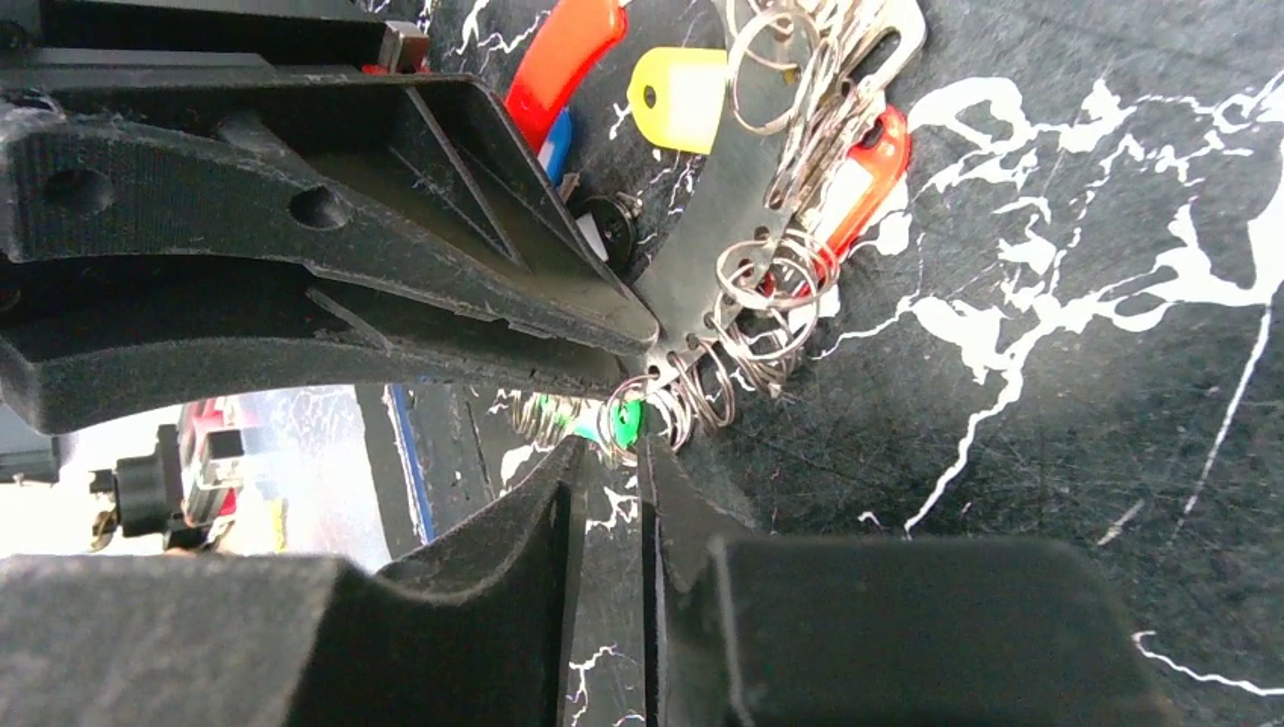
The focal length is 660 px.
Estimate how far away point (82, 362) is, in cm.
11.3
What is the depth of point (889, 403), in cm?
13.1
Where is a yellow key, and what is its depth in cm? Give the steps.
Location: (680, 74)
Opposite edges: (668, 147), (682, 47)
Apparent size = sqrt((682 - 668)^2 + (147 - 47)^2) = 101 px
Real size: about 2.2 cm
Distance = focal length * real size / apparent size = 660 * 2.2 / 101 = 14.4 cm
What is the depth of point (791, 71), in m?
0.128
